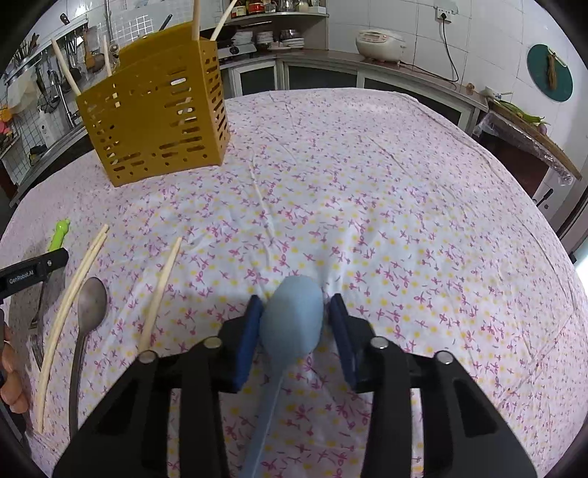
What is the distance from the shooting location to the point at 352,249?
0.475 feet

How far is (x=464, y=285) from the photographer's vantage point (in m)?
0.123

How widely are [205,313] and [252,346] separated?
0.046 meters

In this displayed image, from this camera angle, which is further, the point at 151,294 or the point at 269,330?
the point at 151,294

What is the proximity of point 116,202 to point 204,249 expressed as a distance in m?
0.144

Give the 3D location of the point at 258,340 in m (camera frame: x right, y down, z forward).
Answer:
(-0.019, 0.052, 0.111)

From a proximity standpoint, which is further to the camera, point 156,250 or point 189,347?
point 156,250

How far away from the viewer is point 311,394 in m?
0.093

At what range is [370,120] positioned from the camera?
278mm

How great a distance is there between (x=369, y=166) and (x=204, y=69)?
0.179 m

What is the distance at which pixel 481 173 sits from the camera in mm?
207

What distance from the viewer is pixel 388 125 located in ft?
0.884

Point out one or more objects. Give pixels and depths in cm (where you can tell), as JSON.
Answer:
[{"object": "blue spoon", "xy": [292, 324], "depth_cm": 10.3}, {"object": "yellow slotted holder", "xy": [154, 107], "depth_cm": 15.3}, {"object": "flowered tablecloth", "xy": [368, 191], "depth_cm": 17.9}, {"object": "single chopstick", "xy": [162, 291], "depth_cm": 12.8}, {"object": "metal spoon", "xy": [90, 305]}]

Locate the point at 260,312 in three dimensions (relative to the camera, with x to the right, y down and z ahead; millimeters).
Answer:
(-18, 37, 115)

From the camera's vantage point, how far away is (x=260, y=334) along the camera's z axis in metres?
0.107

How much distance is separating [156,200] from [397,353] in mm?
218

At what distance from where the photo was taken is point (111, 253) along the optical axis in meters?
0.147

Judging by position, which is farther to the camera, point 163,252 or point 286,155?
point 286,155
